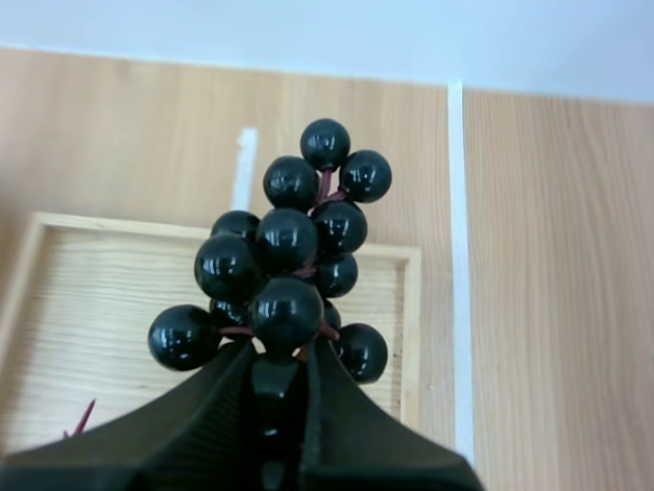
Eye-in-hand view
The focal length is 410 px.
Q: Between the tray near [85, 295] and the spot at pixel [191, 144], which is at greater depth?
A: the spot at pixel [191, 144]
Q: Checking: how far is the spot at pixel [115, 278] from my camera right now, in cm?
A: 27.4 cm
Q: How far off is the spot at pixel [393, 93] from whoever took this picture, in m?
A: 0.332 m
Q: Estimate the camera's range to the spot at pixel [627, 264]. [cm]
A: 29.6 cm
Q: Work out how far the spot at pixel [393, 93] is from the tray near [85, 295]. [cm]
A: 27.6 cm
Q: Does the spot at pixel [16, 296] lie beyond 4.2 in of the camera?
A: yes
